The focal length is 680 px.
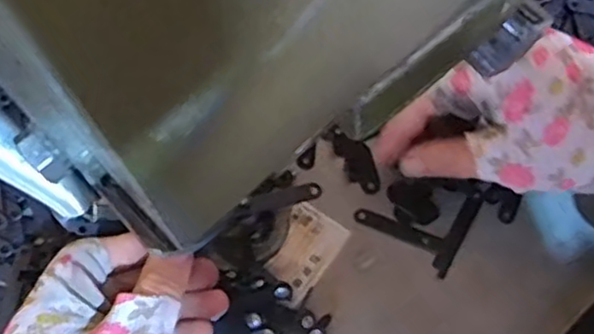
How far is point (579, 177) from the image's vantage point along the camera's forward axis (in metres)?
0.294

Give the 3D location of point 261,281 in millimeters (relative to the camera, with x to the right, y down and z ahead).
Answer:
(-18, 57, 338)

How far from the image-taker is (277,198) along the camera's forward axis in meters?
0.333

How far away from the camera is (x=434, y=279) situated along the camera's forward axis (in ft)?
1.185

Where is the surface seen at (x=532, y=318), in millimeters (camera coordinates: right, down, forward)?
(122, 78, 353)

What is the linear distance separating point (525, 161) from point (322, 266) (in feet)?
0.400

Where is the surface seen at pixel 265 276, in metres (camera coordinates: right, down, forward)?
(-0.016, 0.055, 0.343)

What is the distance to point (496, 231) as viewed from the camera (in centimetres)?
37.0

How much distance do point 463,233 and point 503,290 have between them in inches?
1.42

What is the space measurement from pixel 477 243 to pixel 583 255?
59 millimetres

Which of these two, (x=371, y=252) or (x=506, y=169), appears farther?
(x=371, y=252)

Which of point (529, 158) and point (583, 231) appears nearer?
point (529, 158)

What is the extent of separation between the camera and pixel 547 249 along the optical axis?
36.8 centimetres

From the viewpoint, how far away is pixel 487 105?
304 mm

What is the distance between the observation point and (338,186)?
377 mm

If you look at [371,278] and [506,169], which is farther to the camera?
[371,278]

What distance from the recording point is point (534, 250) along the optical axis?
0.367 meters

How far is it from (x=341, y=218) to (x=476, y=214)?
7.4 centimetres

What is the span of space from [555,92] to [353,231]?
0.133 m

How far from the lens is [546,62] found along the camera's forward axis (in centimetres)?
28.6

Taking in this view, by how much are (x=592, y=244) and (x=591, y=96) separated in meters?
0.122
